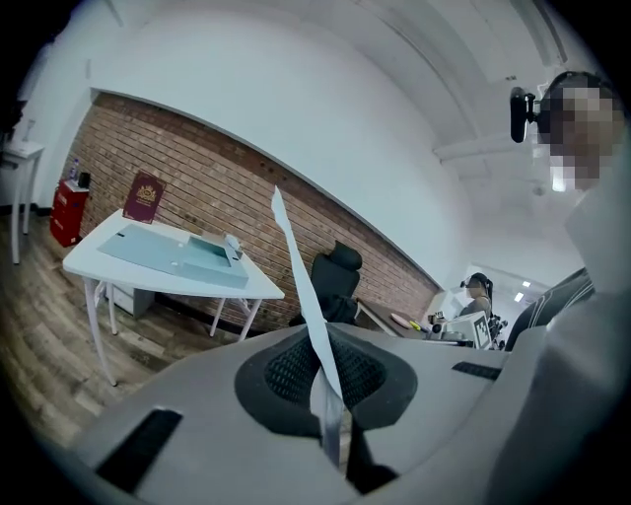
distance from camera to the spot at pixel (297,212) (cm)? Use a full sentence.
Answer:
From the lens, the spot at pixel (297,212) is about 111.4 centimetres away.
How much distance separates the camera from the spot at pixel (308,232) (cm)? Use a full sentence.
Answer:
The image puts the spot at pixel (308,232) at a depth of 117.9 centimetres.
is the camera less than 50 centimetres away from the spot at pixel (205,333)
Reply YES or NO.
Answer:
NO.
What's the distance from my viewpoint to the spot at pixel (390,137) (cm)? Use a full sentence.
Answer:
In camera coordinates, the spot at pixel (390,137) has a depth of 110.9 centimetres.
Estimate how far from the lens the spot at pixel (365,125) is. [cm] Use a full sentence.
Answer:
The spot at pixel (365,125) sits 100.3 centimetres from the camera.
Say how far the spot at pixel (297,212) is from the spot at pixel (205,333). [cm] Use a full sentence.
Answer:
The vector from the spot at pixel (297,212) to the spot at pixel (205,333) has a length of 120.4 centimetres.
